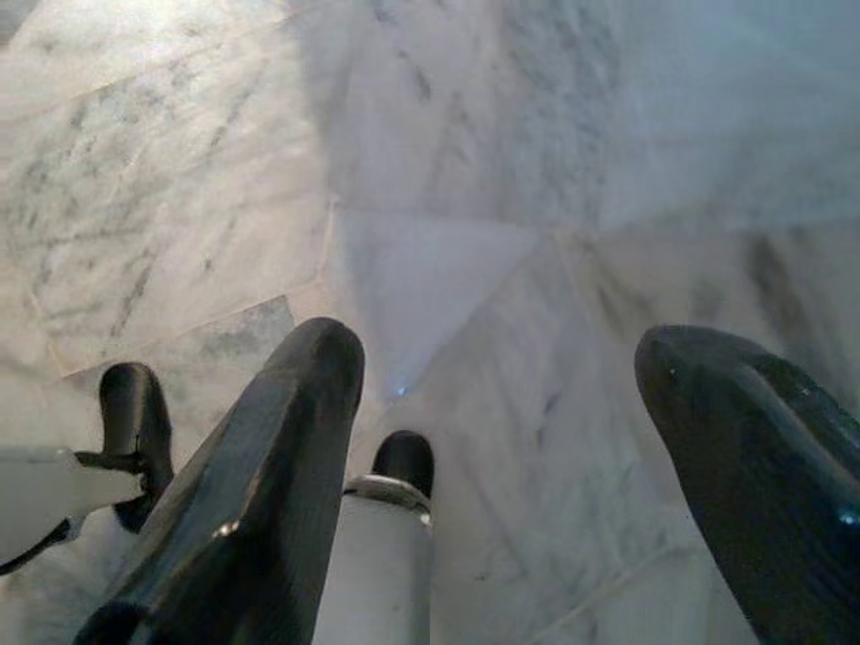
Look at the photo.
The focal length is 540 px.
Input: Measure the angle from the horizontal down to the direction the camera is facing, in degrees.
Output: 88
